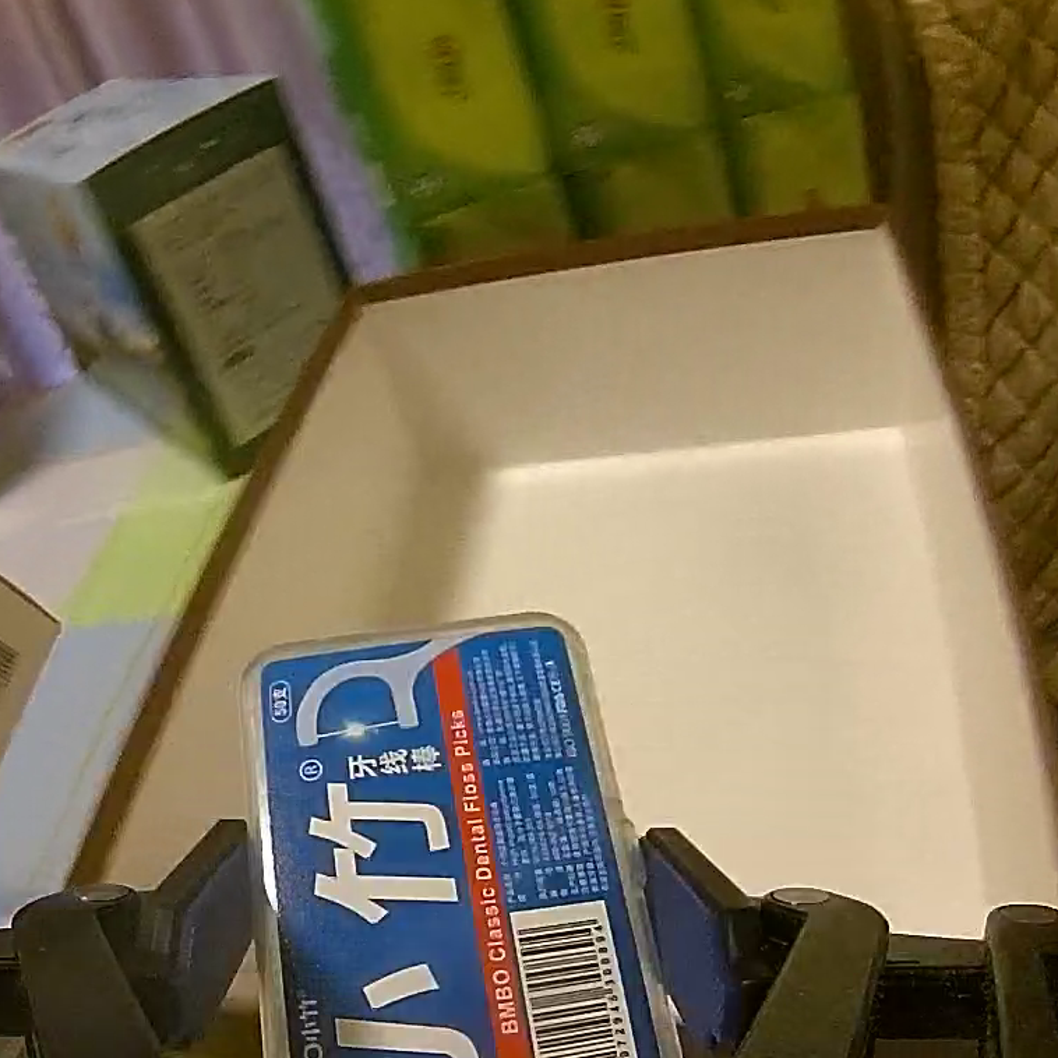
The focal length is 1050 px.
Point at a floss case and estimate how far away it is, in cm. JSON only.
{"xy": [466, 863], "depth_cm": 12.9}
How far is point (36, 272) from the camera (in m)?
0.692
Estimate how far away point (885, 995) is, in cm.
8.3
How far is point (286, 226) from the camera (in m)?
0.550
